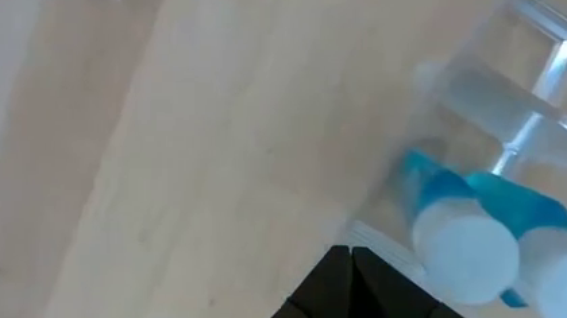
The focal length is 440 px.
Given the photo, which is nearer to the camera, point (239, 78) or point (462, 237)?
point (462, 237)

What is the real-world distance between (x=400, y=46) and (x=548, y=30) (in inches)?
2.49

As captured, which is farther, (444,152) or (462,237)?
(444,152)

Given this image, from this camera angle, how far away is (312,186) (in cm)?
19.9

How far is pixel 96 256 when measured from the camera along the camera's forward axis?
0.693 ft

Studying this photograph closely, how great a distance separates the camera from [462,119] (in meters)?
0.190

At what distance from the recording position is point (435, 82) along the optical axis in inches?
7.46

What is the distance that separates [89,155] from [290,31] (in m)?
0.107

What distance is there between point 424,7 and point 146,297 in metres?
0.184

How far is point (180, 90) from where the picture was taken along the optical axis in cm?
19.9

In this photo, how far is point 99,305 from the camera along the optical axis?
8.42 inches

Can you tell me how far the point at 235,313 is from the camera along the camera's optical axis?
0.209 m

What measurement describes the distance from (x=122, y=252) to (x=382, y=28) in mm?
158

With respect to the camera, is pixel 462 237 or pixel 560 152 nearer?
pixel 462 237

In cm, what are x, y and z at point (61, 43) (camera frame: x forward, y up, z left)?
(20.1, 5.0, 9.8)

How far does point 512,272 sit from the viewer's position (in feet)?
0.328

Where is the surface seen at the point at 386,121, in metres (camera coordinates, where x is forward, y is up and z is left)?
(0.193, 0.016, -0.046)

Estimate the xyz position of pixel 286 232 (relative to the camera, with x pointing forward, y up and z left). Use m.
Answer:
(0.202, -0.034, -0.002)

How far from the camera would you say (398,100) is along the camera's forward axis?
192 millimetres

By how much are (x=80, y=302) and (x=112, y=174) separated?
0.221 ft

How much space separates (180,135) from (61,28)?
6.9 cm
